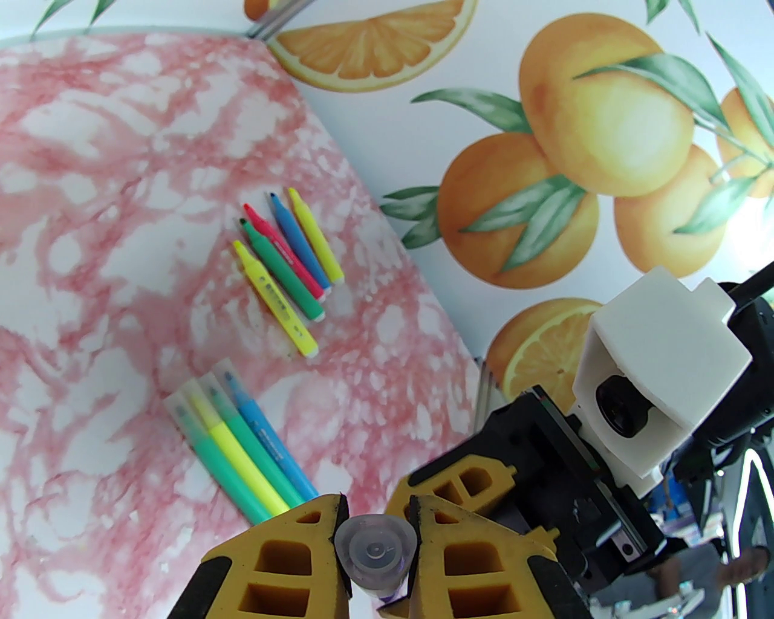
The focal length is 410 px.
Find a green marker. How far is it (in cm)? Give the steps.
Position in the image: (269, 256)
Endpoints: (239, 219), (321, 320)
Span in pixels = √((321 - 239)² + (320 - 219)²) = 130 px
Real span ≈ 12.2 cm
Distance from the camera = focal length × real span / span in pixels = 410 × 12.2 / 130 = 38.5 cm
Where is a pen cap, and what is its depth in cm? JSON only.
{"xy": [375, 544], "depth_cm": 6.8}
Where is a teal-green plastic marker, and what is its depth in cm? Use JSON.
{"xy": [176, 405], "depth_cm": 23.4}
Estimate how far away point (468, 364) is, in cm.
69.3
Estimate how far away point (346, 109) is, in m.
0.60
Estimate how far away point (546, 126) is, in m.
0.53
